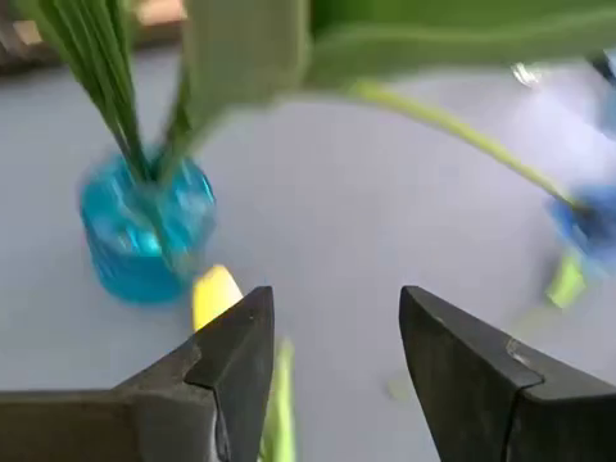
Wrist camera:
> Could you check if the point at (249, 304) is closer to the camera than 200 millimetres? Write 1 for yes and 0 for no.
1
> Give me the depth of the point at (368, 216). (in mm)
348
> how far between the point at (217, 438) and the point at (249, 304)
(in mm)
37
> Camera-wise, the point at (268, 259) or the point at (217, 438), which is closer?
point at (217, 438)
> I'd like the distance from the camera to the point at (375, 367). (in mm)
289
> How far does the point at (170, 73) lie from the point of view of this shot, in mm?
336
